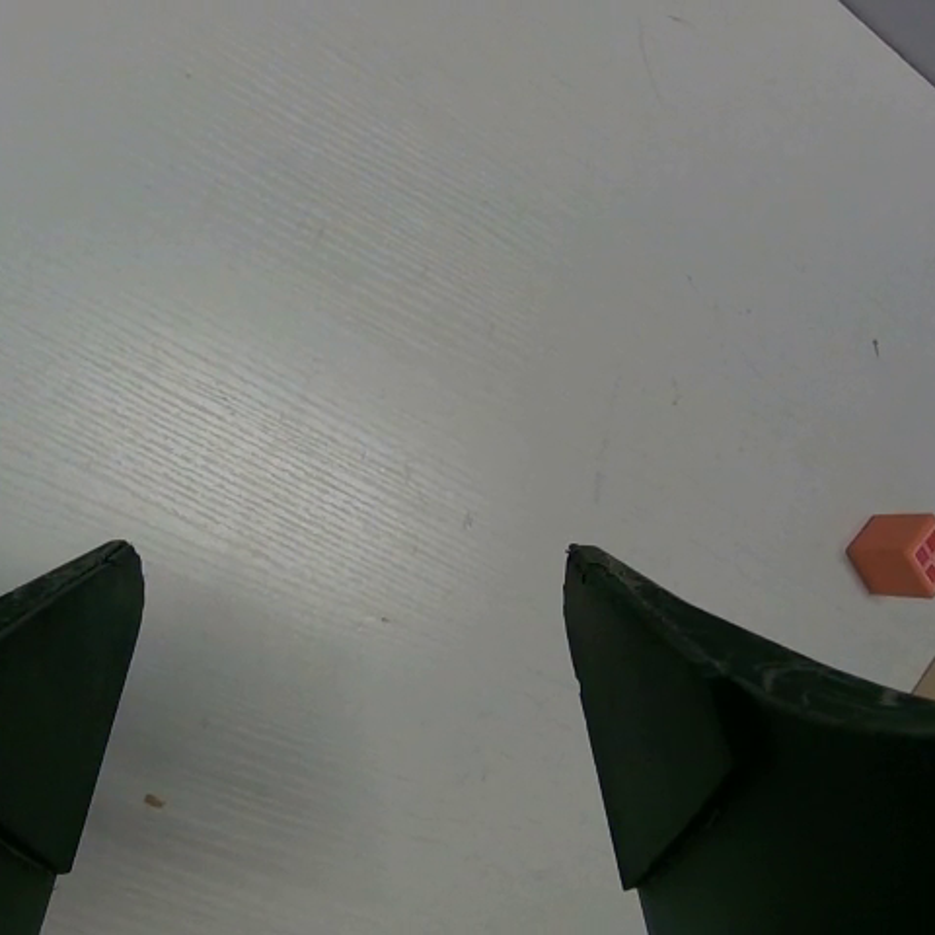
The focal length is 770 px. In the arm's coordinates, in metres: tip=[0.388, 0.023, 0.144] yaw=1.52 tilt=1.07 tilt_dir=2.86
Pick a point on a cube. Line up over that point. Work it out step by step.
Cube: at (904, 556)
Where the gripper would land: (219, 570)
Gap right in the picture ≈ 0.313 m
Gap up in the picture ≈ 0.007 m
Picture right, in the arm's axes = (cos(yaw), sin(yaw)) = (cos(1.52), sin(1.52)) = (0.051, 0.999)
Picture up, in the arm's axes = (-sin(yaw), cos(yaw)) = (-0.999, 0.051)
Move = gap right × picture right + gap up × picture up = 0.313 × (0.051, 0.999) + 0.007 × (-0.999, 0.051) = (0.009, 0.313) m
New position = tip + move = (0.388, 0.023) + (0.009, 0.313) = (0.397, 0.336) m
Distance to move = √(0.009² + 0.313²) = 0.313 m
Lined up before moving (within 0.02 m)? 0.313 ≥ 0.02, so no
